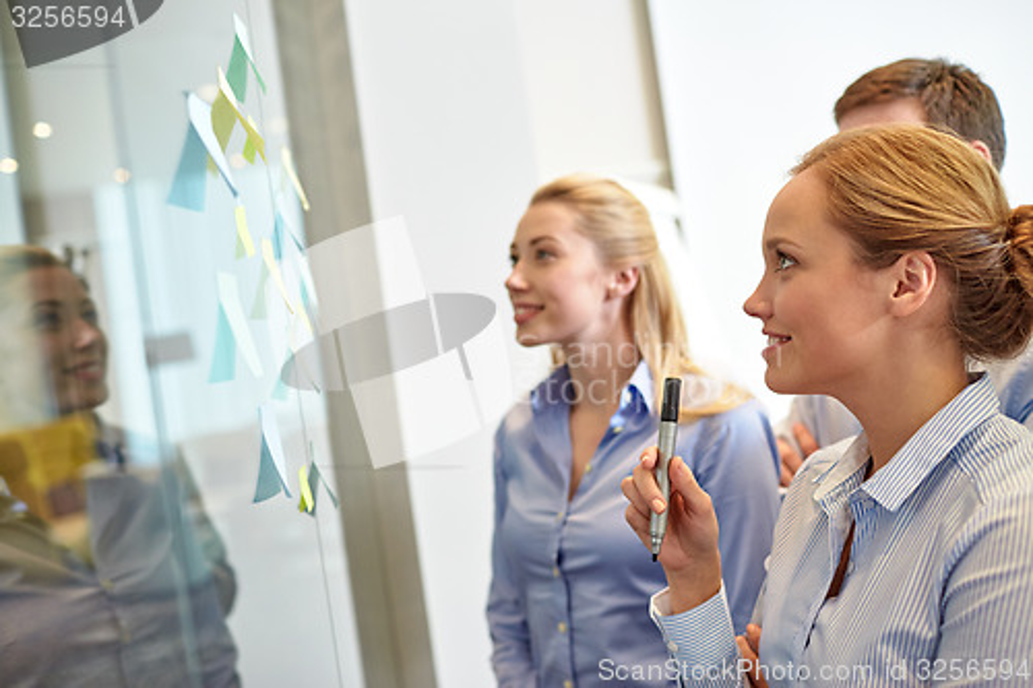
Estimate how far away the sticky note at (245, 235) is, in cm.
97.3
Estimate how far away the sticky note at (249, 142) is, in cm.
100.7
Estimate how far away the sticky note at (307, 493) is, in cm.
107.5
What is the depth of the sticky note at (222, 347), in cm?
90.3
